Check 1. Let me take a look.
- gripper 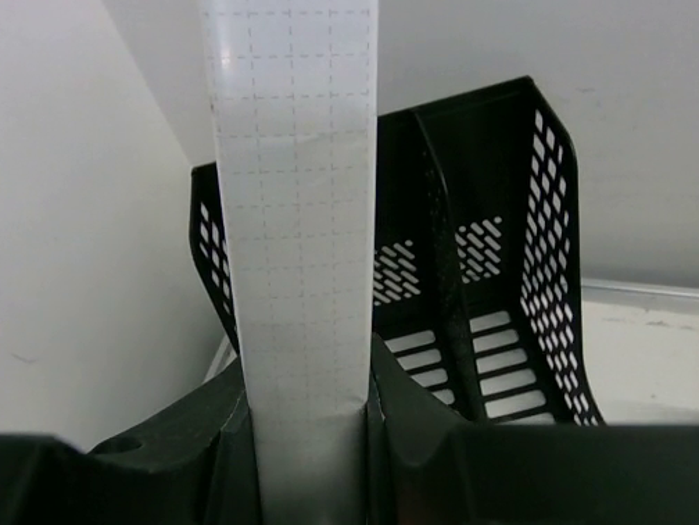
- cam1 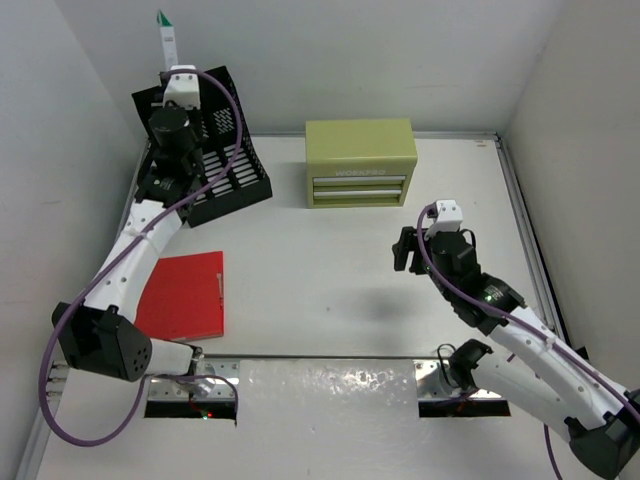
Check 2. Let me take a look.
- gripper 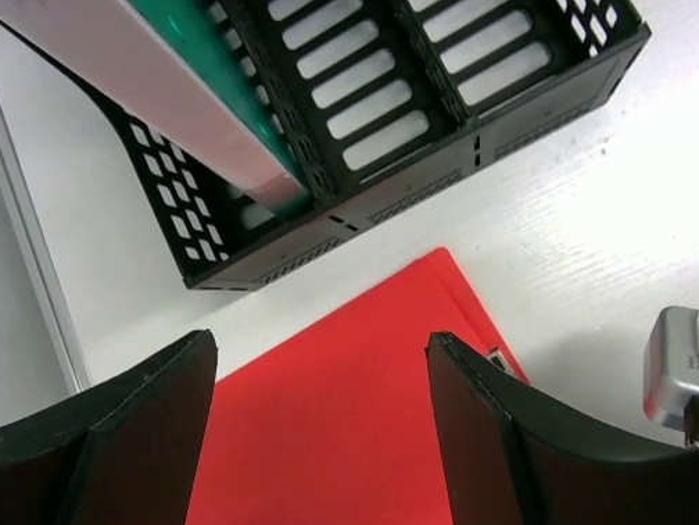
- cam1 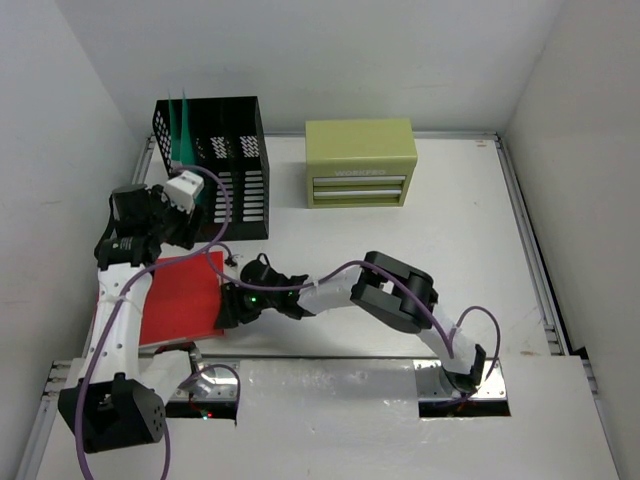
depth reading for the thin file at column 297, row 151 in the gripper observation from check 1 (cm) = 7.7
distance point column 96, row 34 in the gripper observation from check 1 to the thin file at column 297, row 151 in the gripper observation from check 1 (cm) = 53.9
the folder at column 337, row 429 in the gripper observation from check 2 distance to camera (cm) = 34.3
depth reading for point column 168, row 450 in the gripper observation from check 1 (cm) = 6.8
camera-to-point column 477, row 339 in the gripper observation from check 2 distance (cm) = 32.7
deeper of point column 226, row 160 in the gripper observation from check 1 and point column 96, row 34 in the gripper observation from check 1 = point column 96, row 34 in the gripper observation from check 1
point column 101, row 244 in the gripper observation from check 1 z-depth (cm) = 54.6
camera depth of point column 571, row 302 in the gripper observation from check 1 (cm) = 40.4
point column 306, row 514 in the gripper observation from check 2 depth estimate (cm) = 34.3
